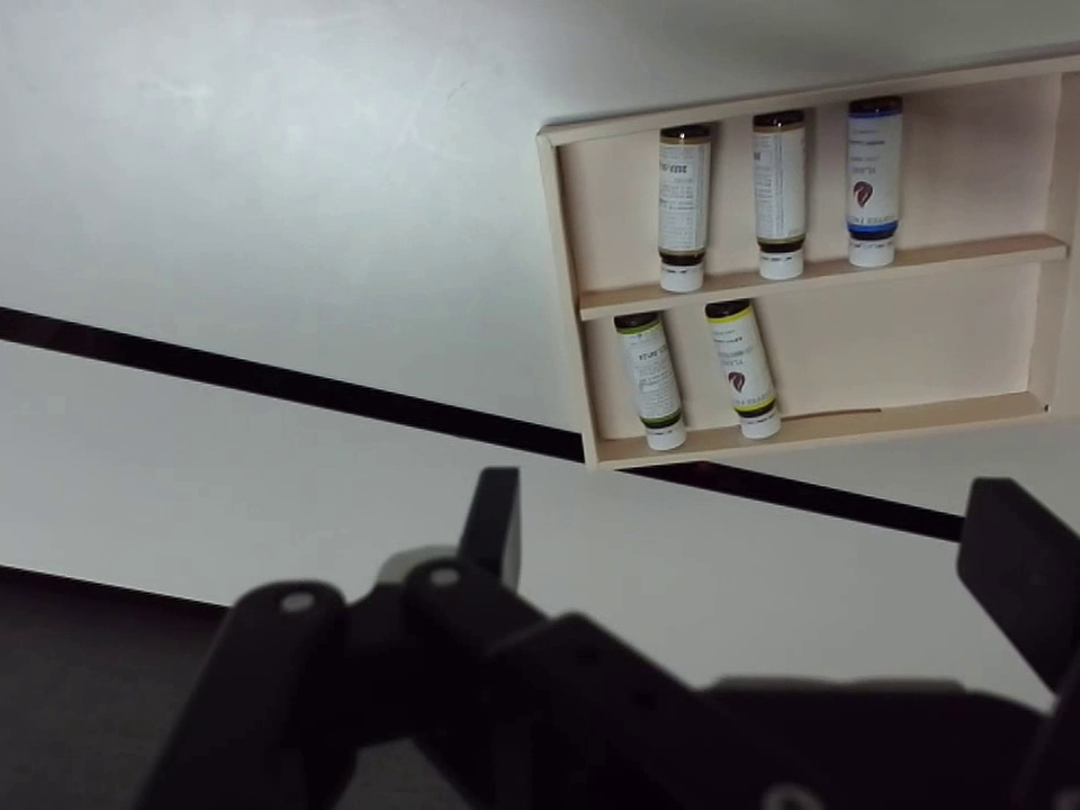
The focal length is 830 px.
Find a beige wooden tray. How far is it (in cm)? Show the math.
Pixel: (960, 339)
Opposite edges: (851, 85), (899, 434)
Size in the image = √((899 − 851)² + (434 − 85)²) = 352 px
Real size ≈ 18.5 cm
Distance from the camera = focal length × real size / size in the image = 830 × 18.5 / 352 = 43.6 cm
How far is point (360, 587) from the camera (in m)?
0.518
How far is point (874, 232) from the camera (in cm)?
40.2
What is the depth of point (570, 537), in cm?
50.4
